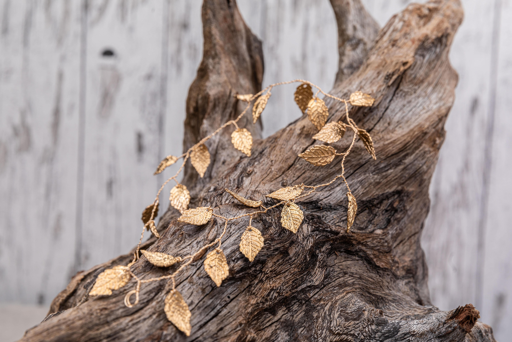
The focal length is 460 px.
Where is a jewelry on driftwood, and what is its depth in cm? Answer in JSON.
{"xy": [205, 213], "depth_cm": 26.2}
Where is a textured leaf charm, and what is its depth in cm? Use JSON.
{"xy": [178, 312], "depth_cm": 22.3}
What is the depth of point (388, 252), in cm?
31.2
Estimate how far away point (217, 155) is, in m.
0.35
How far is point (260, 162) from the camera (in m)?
0.31
